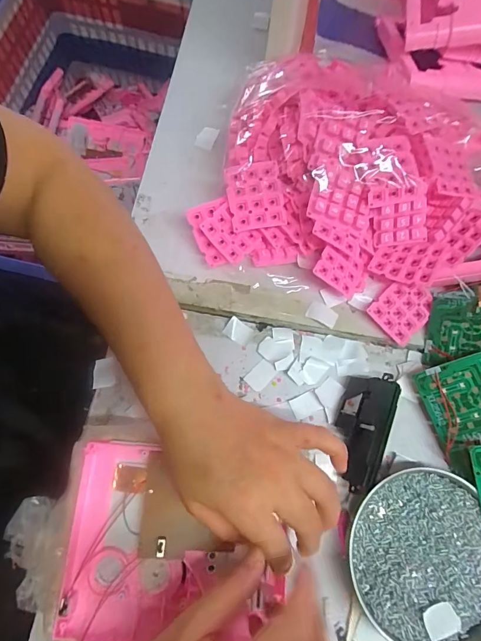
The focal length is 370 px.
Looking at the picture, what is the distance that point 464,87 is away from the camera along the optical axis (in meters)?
0.428

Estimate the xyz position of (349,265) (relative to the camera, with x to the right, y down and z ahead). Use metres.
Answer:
(0.105, -0.053, 0.362)

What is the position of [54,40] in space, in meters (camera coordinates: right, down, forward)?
(-0.502, -0.753, 1.032)

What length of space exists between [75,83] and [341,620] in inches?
51.35

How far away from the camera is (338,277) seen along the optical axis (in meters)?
0.355

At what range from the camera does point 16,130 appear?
26.3 centimetres

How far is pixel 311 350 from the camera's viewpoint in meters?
0.373

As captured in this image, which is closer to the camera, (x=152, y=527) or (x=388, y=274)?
(x=152, y=527)

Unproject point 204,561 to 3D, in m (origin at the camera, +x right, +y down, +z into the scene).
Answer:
(-0.028, 0.187, 0.286)

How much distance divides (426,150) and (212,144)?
8.77 inches

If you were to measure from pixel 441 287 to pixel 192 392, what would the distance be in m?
0.268

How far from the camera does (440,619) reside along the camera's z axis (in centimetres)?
28.8

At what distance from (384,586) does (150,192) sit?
0.423 m

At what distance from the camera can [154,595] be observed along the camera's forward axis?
27.5 centimetres

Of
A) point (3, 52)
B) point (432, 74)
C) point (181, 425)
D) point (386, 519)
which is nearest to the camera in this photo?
point (181, 425)

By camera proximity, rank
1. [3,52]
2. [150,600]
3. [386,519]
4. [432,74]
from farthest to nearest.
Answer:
[3,52] → [432,74] → [386,519] → [150,600]

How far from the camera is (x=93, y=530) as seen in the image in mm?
282

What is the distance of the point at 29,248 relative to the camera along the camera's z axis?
27.84 inches

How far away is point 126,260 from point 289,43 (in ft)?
1.040

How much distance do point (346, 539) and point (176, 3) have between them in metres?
1.188

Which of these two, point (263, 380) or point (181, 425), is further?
point (263, 380)

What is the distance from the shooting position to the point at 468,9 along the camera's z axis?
39.8 cm
